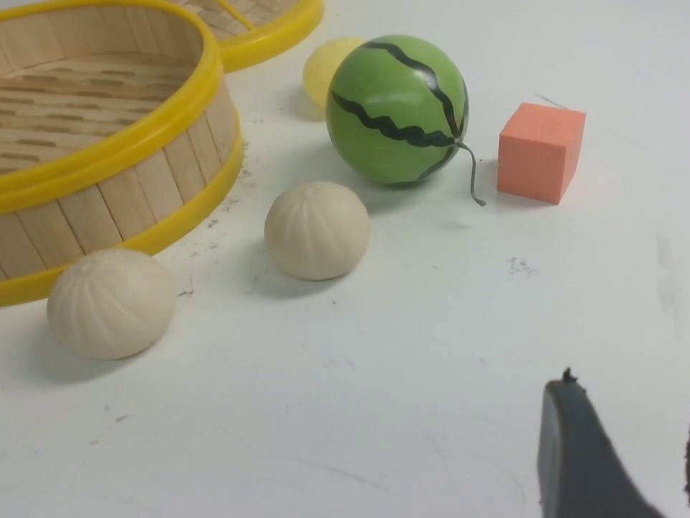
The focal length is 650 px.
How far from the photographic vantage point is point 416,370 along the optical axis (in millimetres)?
270

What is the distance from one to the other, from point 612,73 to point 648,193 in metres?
0.134

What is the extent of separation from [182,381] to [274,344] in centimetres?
4.1

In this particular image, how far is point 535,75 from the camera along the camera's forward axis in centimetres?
44.1

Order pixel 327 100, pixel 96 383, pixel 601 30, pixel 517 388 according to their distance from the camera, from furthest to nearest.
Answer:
pixel 601 30 → pixel 327 100 → pixel 96 383 → pixel 517 388

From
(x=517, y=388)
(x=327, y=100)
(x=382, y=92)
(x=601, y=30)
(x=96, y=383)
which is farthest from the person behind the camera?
(x=601, y=30)

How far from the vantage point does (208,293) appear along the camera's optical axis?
32.1 cm

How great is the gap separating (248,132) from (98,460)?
0.777ft

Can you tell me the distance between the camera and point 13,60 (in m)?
0.463

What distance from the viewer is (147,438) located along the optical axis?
263mm

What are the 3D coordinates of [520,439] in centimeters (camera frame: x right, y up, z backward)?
(6.5, -6.7, -23.9)

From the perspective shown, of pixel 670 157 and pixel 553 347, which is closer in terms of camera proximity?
pixel 553 347

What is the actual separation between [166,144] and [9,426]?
14.3 cm

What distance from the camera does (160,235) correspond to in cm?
34.5

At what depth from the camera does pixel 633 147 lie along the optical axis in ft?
1.202

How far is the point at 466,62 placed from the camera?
0.468 metres

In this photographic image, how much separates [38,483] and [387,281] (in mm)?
166

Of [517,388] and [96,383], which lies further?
[96,383]

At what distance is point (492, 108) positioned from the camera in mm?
417

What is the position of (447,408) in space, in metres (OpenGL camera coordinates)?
(0.040, -0.059, -0.253)

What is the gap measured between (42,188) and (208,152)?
88 millimetres

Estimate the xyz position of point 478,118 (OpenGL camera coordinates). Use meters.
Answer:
(0.084, 0.089, -0.410)

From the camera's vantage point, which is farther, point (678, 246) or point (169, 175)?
point (169, 175)
